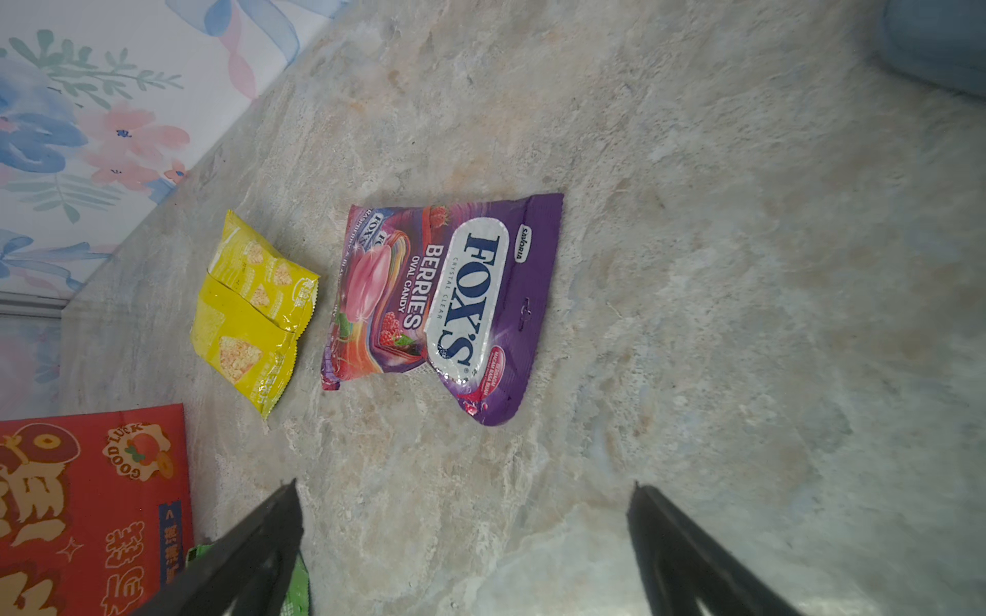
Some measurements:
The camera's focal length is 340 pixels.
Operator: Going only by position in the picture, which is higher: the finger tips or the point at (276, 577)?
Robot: the finger tips
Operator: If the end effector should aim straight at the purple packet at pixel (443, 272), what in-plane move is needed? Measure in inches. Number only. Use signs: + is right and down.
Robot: -0.5, -0.5
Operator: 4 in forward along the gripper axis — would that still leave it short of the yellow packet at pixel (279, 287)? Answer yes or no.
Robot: yes
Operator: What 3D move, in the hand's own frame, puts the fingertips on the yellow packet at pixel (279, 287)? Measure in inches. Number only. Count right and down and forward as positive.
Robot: -6.2, 1.2, 8.3
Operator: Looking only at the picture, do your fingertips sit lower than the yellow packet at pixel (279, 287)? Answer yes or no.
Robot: yes
